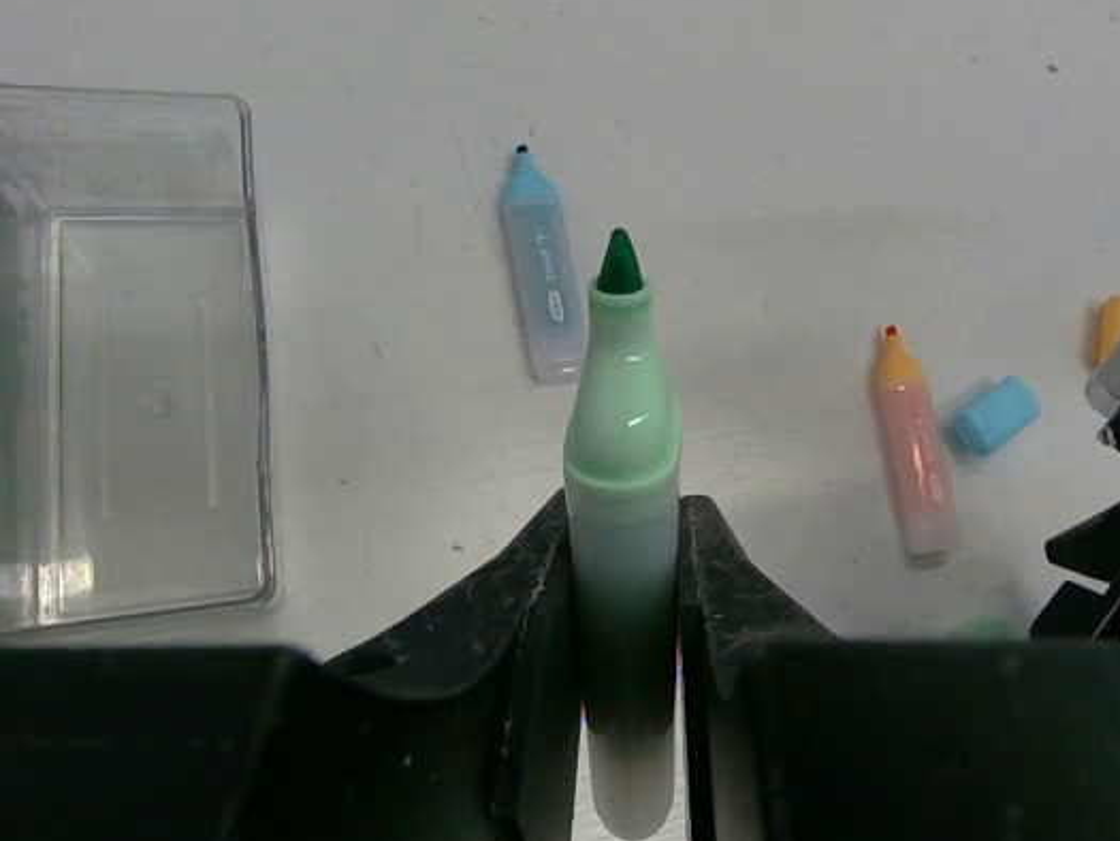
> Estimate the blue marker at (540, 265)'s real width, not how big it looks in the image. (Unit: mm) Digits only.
25
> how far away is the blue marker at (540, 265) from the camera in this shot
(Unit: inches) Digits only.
13.3
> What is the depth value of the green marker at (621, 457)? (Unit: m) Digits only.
0.099
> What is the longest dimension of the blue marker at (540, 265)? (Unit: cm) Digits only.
10.4
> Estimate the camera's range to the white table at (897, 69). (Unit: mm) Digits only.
440
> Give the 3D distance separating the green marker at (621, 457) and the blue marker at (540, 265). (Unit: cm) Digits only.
25.2
